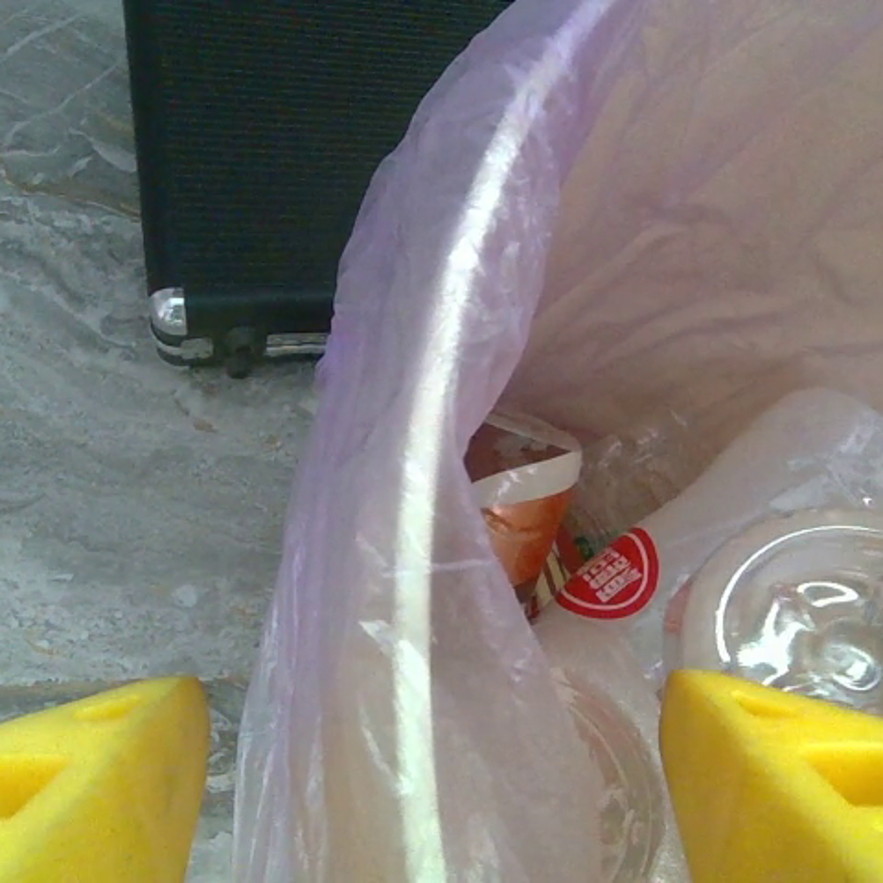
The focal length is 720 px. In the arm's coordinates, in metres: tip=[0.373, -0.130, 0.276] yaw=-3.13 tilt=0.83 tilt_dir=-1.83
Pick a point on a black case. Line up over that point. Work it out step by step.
Black case: at (271, 102)
Spot straight below the gripper: (271, 705)
Error right in the image ≈ -0.026 m
Error up in the image ≈ 0.273 m
Image right, in the arm's axes = (cos(yaw), sin(yaw)) = (cos(-3.13), sin(-3.13)) = (-1.000, -0.012)
Image up, in the arm's axes = (-sin(yaw), cos(yaw)) = (0.012, -1.000)
Move = error right × image right + error up × image up = -0.026 × (-1.000, -0.012) + 0.273 × (0.012, -1.000) = (0.029, -0.273) m
Goal = tip + move = (0.373, -0.130) + (0.029, -0.273) = (0.402, -0.403) m
Distance to move = √(0.029² + (-0.273)²) = 0.275 m
Lined up before the move (within 0.02 m)? 0.275 ≥ 0.02, so no
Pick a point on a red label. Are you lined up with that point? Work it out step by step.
Red label: at (615, 587)
Spot straight below the gripper: (271, 705)
Error right in the image ≈ 0.091 m
Error up in the image ≈ 0.035 m
Image right, in the arm's axes = (cos(yaw), sin(yaw)) = (cos(-3.13), sin(-3.13)) = (-1.000, -0.012)
Image up, in the arm's axes = (-sin(yaw), cos(yaw)) = (0.012, -1.000)
Move = error right × image right + error up × image up = 0.091 × (-1.000, -0.012) + 0.035 × (0.012, -1.000) = (-0.091, -0.036) m
Goal = tip + move = (0.373, -0.130) + (-0.091, -0.036) = (0.282, -0.166) m
Distance to move = √((-0.091)² + (-0.036)²) = 0.098 m
Lined up (within 0.02 m)? 0.098 ≥ 0.02, so no
